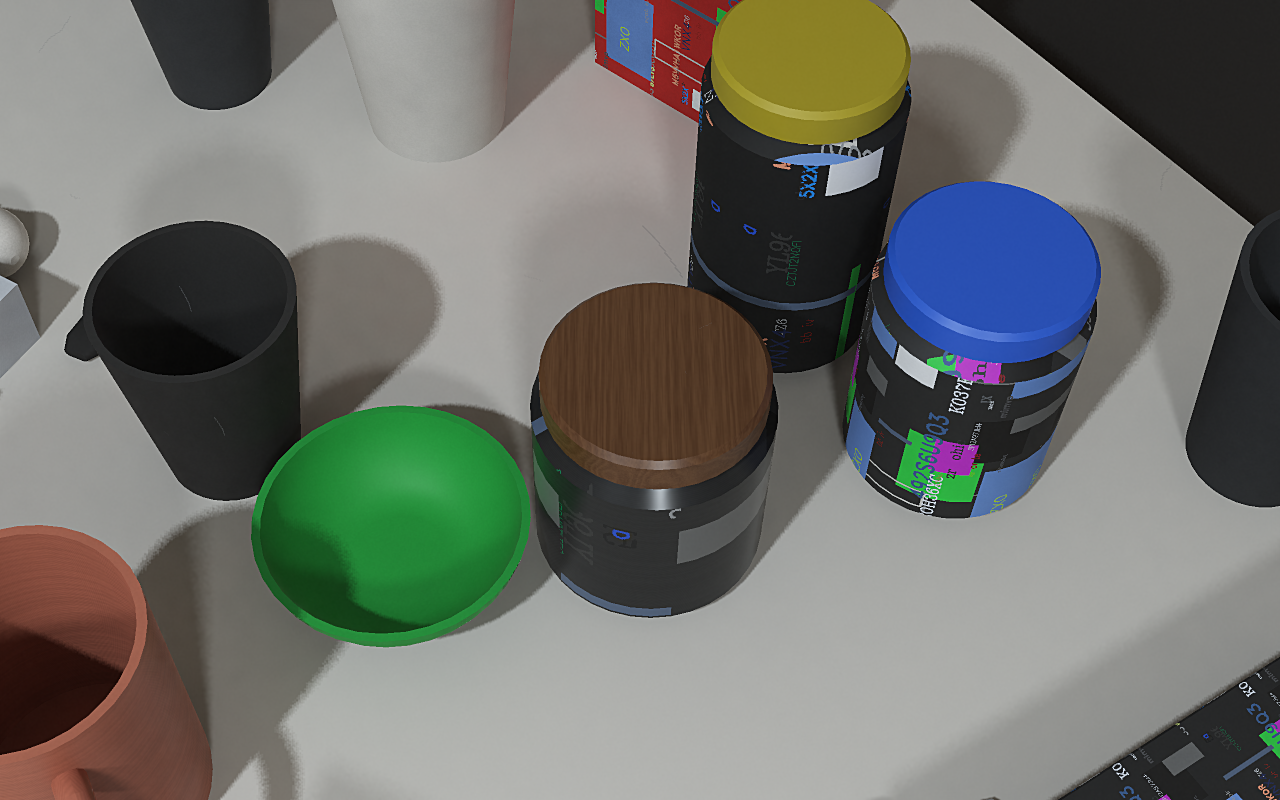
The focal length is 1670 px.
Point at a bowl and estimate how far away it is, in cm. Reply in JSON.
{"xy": [391, 525], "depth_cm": 60.9}
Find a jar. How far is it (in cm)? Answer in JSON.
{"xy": [969, 347], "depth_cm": 53.9}
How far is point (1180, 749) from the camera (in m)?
0.526
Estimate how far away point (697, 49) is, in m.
0.707
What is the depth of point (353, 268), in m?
0.686
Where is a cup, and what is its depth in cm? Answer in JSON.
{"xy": [201, 326], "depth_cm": 61.5}
